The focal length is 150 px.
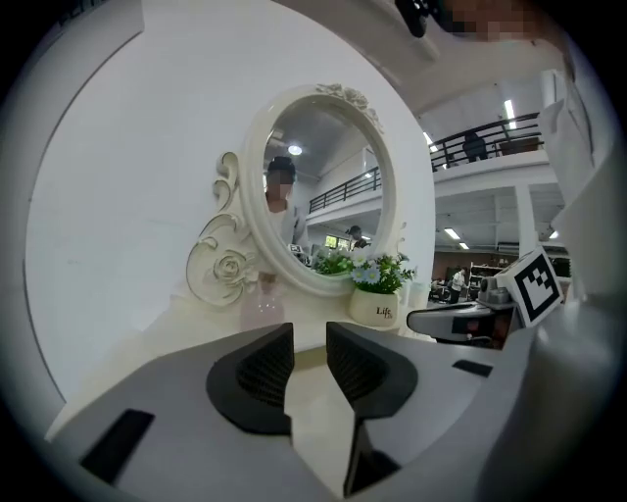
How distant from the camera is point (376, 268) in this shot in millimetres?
299

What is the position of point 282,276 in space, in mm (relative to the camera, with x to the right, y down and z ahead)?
(-61, 52, 309)

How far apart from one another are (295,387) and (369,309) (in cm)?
22.2

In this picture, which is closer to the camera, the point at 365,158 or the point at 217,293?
the point at 217,293

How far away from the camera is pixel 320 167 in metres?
0.39

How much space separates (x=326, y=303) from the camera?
14.55 inches

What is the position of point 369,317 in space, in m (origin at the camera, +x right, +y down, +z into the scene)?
(0.133, 0.150, 0.310)

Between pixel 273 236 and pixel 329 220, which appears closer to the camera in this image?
pixel 273 236

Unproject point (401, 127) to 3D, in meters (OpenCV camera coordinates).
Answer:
(0.467, -0.645, 0.567)

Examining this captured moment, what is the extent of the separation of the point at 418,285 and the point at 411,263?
0.11 meters

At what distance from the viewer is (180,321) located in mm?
194

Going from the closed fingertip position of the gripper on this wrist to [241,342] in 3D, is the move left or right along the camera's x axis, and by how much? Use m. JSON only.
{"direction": "left", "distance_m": 0.045}

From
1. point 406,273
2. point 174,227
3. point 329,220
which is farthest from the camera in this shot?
point 329,220

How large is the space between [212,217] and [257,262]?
12.5cm

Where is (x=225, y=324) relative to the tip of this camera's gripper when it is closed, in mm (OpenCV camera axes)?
(-161, 76, 119)

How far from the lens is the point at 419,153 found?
2.157 ft

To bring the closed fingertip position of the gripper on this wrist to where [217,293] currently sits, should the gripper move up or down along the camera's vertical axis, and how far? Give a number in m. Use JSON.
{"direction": "down", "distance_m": 0.028}

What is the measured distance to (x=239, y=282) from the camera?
10.74 inches

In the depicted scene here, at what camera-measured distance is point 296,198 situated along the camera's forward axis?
0.35 m

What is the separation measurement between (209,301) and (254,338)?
0.24 metres

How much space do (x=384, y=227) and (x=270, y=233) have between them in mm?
390

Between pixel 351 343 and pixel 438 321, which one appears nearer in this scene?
pixel 351 343

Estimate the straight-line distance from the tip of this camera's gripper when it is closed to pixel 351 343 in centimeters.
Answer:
4.2

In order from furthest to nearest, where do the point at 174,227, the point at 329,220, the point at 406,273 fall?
1. the point at 329,220
2. the point at 406,273
3. the point at 174,227

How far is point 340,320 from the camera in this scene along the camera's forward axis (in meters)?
0.34

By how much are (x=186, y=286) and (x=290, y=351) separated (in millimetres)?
258

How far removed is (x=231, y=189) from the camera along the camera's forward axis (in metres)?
0.26
